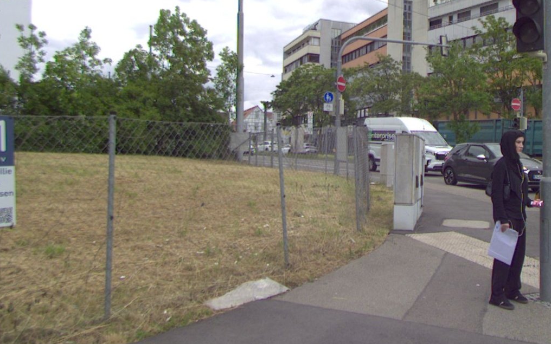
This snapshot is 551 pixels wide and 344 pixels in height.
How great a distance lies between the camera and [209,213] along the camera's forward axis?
8.11 meters

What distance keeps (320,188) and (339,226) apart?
418 cm

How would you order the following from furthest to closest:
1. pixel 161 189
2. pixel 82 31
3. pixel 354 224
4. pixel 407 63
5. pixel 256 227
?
1. pixel 407 63
2. pixel 82 31
3. pixel 161 189
4. pixel 354 224
5. pixel 256 227

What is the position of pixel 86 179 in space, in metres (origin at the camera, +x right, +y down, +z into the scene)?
(-3.28, 0.10, 9.92)

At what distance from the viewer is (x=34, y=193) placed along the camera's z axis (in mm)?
8258

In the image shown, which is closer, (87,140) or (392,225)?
(392,225)

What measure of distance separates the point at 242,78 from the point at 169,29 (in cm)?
408

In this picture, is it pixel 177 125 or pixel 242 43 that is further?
pixel 242 43

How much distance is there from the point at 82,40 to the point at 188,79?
4.63m

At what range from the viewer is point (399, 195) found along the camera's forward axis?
8.08m

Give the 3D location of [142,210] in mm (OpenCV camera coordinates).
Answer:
(-1837, 509, 7855)

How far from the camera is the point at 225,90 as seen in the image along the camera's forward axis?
26642 mm

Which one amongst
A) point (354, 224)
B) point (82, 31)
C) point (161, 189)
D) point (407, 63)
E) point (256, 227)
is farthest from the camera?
point (407, 63)

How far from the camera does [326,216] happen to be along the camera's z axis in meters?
8.50

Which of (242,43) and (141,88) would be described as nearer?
(141,88)

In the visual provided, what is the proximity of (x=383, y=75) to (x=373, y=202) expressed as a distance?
2504 inches

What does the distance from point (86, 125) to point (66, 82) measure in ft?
6.05

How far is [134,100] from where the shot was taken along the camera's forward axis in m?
23.8

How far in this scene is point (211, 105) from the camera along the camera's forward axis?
84.6ft

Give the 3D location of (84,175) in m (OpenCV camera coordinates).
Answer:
(-3.40, 0.05, 10.20)

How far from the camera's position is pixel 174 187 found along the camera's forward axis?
33.1 feet

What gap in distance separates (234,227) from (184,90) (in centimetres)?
1833

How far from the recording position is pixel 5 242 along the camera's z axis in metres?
5.78
